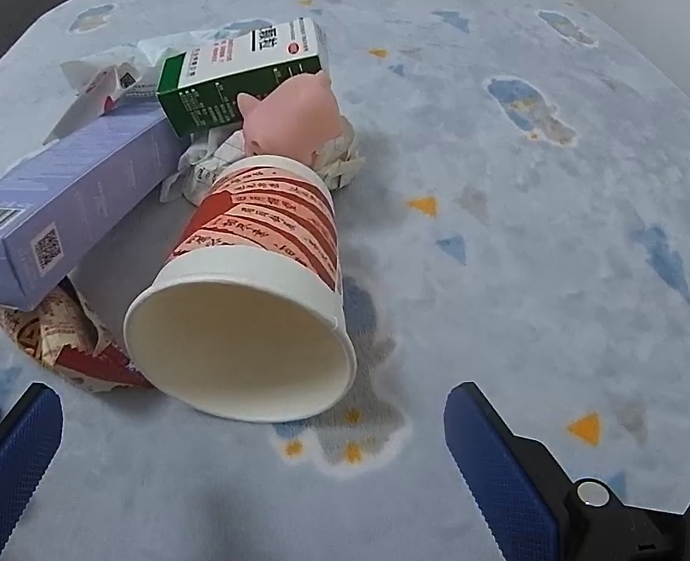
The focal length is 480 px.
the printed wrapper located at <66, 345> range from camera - 143 mm
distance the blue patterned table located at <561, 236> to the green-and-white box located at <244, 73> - 177 mm
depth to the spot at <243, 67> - 194 mm
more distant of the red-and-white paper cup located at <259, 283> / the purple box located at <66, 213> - The purple box
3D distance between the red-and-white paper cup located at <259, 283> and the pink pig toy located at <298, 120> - 89 mm
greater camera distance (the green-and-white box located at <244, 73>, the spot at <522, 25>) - The spot at <522, 25>
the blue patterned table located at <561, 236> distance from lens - 233 mm
